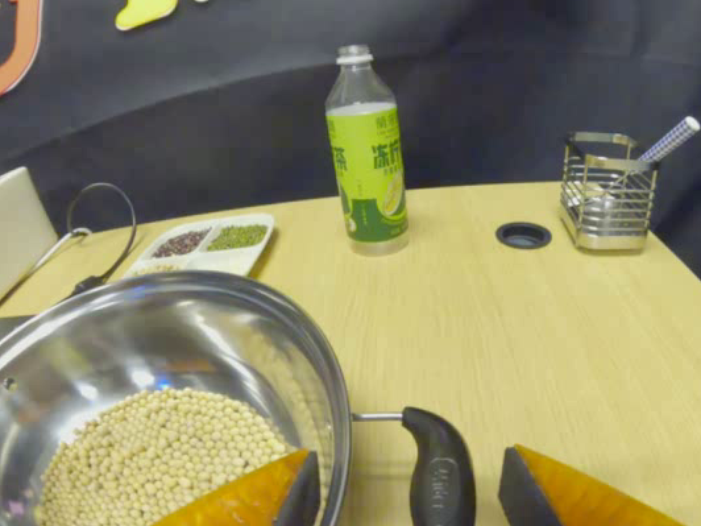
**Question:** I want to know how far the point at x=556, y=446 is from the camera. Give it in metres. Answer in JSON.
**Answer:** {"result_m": 0.180}

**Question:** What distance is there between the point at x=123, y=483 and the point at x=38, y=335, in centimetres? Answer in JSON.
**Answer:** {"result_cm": 12.8}

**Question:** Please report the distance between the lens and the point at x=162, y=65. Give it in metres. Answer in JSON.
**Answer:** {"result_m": 0.547}

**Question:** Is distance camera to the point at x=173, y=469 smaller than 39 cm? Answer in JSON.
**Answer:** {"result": true}

